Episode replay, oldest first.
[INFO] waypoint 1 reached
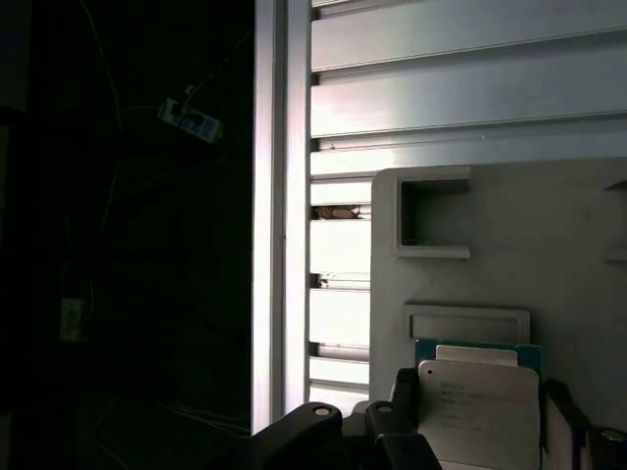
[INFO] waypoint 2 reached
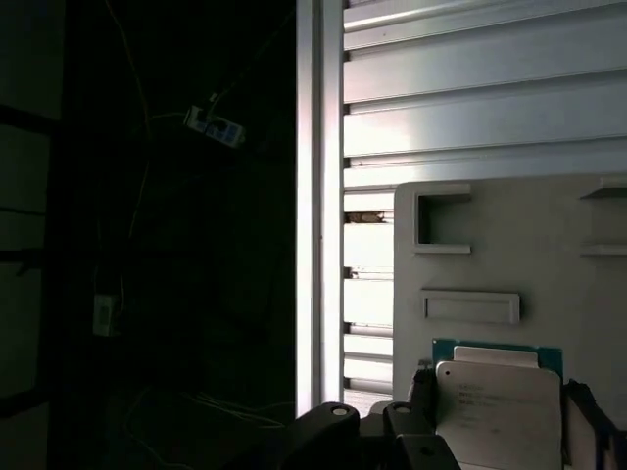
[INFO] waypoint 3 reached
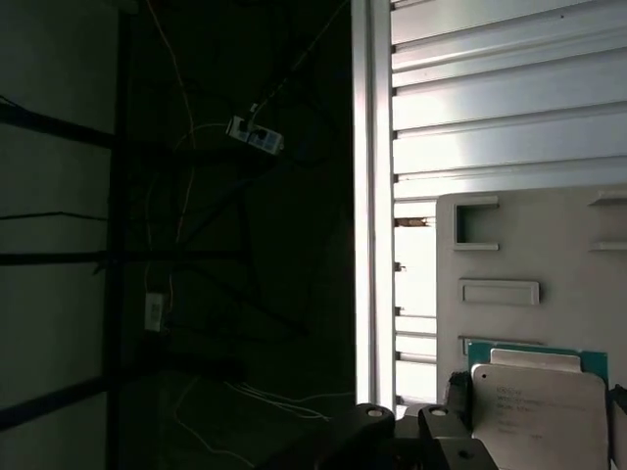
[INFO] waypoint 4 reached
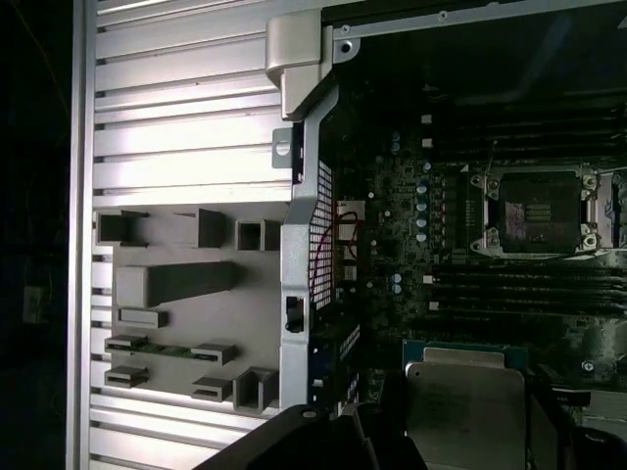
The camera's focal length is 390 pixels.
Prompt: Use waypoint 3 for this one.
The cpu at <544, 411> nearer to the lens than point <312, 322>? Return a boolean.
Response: True

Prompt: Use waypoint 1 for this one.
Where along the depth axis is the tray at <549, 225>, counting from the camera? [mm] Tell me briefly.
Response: Maybe 161 mm.

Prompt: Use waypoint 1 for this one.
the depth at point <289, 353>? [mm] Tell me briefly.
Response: The depth is 199 mm.

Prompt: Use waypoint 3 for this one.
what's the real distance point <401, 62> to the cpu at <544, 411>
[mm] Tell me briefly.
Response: Around 285 mm.

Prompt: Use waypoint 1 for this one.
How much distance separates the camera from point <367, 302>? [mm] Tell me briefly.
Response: Around 187 mm.

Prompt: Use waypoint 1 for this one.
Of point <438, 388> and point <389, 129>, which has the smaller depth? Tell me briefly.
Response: Going with point <438, 388>.

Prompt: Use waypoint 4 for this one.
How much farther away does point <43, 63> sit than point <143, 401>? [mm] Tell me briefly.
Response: Roughly 1101 mm.

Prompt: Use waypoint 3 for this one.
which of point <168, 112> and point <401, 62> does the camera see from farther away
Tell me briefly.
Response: Point <168, 112> lies farther out.

